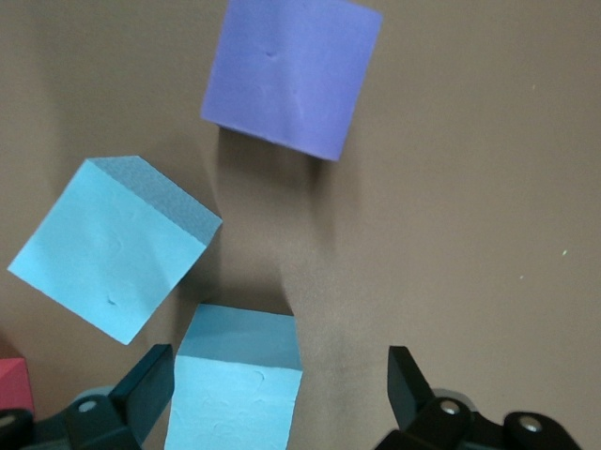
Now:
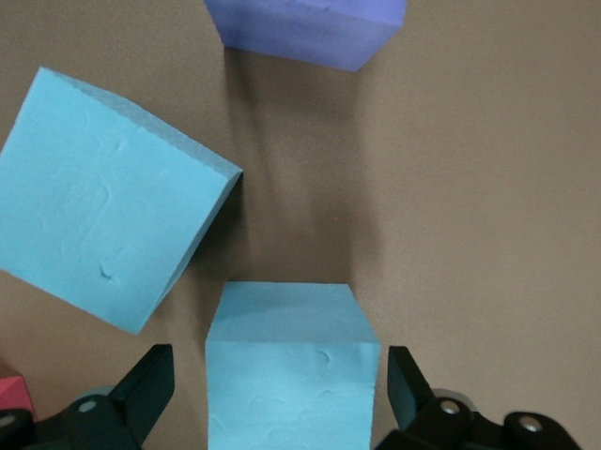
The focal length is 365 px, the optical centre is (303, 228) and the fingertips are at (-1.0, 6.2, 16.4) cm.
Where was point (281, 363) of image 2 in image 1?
[229, 376]
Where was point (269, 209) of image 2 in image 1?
[239, 251]
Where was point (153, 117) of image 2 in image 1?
[158, 176]
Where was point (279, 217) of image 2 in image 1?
[246, 257]
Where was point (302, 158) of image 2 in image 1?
[270, 217]
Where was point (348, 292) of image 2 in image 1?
[292, 324]
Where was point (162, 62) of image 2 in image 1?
[170, 132]
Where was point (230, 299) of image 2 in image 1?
[199, 321]
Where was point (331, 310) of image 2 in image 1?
[274, 339]
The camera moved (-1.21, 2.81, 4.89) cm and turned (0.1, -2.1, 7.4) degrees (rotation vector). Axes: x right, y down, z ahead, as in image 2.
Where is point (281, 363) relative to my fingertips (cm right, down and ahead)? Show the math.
In image 1: (229, 376)
Lens distortion: small, but the point shifts too little to triangulate reliably
Depth: about 12.4 cm
Right of the camera = (x - centre x) * depth / focal length = (281 - 303) * 12.4 / 365 = -0.7 cm
Down from the camera = (y - centre y) * depth / focal length = (363 - 228) * 12.4 / 365 = 4.6 cm
From the fingertips = (right, down, depth) - fingertips = (-0.7, 4.6, 12.4) - (-1.0, 6.2, 16.4) = (0.3, -1.6, -4.0) cm
Would closing now pinch that exact spot? no
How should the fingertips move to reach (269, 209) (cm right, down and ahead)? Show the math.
In image 1: (239, 251)
Lens distortion: small
With the camera's turn undone = (239, 251) rotated by (-0.1, 2.1, -7.4) degrees = (256, 259)
Shift in y = 259 - 209 = 50 px
Pixels from centre = 259 - 228 = 31 px
Depth = (focal length * move down - pixels from centre * move ahead) / shift = (365 * 2.81 - 31 * 4.89) / 50 = (1025.65 - 151.59) / 50 = 874.06 / 50 = 17.5 cm
Right of the camera = (x - centre x) * depth / focal length = (269 - 303) * 17.5 / 365 = -1.6 cm
Down from the camera = (y - centre y) * depth / focal length = (209 - 228) * 17.5 / 365 = -0.9 cm
From the fingertips = (right, down, depth) - fingertips = (-1.6, -0.9, 17.5) - (-1.0, 6.2, 16.4) = (-0.6, -7.1, 1.1) cm
Would closing now pinch that exact spot? no
